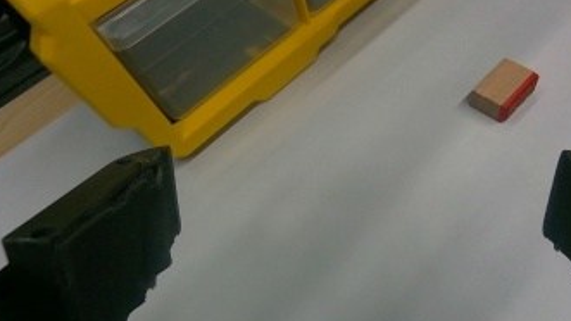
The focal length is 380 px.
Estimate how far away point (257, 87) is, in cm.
25.7
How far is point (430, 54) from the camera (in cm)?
27.3
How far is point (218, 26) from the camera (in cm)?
22.1
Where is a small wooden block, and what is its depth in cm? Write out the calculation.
Position in the image: (504, 88)
Edge pixels: (482, 111), (525, 67)
Size in pixels = √((525 - 482)² + (111 - 67)²) = 62 px
Actual size ≈ 3.8 cm
Distance from the camera = focal length × actual size / size in pixels = 380 × 3.8 / 62 = 23.3 cm
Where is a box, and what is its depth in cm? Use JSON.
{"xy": [197, 26], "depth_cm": 21.1}
